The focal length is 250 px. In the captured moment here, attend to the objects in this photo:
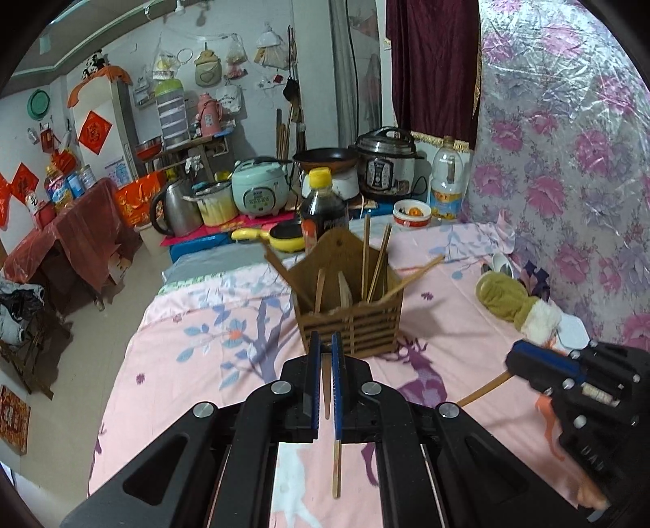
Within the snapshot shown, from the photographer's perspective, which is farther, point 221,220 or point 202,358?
point 221,220

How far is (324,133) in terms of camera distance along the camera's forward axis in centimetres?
200.3

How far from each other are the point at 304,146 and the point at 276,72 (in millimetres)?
789

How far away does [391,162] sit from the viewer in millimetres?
844

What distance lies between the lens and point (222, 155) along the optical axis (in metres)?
1.856

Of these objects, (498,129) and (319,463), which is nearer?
(319,463)

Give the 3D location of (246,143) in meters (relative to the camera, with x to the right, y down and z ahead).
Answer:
(-0.760, -1.260, 2.049)

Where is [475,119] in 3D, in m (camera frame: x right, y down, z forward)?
(0.445, -0.469, 0.536)

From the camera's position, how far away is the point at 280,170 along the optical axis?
0.853 meters

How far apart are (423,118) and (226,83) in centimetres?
183.6

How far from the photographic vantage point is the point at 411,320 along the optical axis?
436 millimetres

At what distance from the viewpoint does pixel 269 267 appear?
0.616 meters

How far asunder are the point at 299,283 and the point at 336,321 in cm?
7.6

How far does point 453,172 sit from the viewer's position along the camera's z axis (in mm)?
677

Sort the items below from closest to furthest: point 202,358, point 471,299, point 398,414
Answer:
point 398,414 < point 202,358 < point 471,299

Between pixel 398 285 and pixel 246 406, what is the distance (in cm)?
27.8

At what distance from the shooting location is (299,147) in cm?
207.7

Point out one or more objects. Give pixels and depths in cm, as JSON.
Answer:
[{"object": "chopstick", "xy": [336, 467], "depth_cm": 23.8}]
